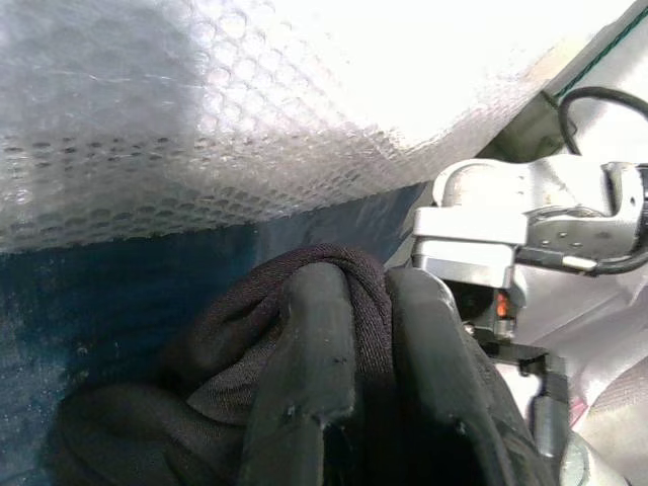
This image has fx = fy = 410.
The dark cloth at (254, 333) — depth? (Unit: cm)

11.7

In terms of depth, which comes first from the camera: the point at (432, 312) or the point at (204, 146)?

point at (432, 312)

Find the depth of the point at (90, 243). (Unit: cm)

17.2

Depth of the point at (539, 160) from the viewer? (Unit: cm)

21.8

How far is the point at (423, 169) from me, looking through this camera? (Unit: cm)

30.7

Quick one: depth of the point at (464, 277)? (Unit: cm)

16.7

